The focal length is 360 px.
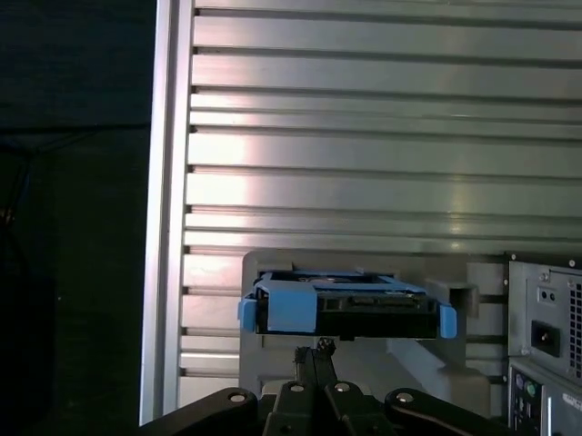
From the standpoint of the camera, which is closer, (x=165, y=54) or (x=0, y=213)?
(x=165, y=54)

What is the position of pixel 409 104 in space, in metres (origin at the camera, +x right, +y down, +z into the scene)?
(0.118, -0.118, 0.357)

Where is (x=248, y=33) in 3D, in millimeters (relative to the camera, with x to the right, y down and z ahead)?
(-42, -189, 357)

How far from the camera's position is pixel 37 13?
1.20 m

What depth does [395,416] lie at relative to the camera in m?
0.10

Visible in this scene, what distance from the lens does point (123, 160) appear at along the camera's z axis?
1.17m

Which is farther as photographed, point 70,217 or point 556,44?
point 70,217

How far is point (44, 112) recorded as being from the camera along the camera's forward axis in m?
1.18

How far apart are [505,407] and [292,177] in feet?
1.00

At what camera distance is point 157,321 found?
13.74 inches

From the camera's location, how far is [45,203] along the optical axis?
1.16 metres

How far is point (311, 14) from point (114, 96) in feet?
3.43

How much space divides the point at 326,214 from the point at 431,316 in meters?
0.17

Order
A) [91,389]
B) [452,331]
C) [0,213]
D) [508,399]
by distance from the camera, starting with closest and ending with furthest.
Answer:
[452,331] < [508,399] < [0,213] < [91,389]

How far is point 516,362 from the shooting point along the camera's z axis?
0.33 metres

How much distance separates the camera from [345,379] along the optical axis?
0.34 m

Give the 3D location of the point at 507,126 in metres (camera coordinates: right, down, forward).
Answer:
(0.218, -0.096, 0.358)

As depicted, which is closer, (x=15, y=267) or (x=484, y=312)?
(x=484, y=312)

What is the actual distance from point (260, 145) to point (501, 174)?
0.795 feet

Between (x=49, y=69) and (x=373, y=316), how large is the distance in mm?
1427

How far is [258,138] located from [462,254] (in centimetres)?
23.2

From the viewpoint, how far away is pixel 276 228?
1.157ft

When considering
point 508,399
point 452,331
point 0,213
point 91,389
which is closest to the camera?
point 452,331
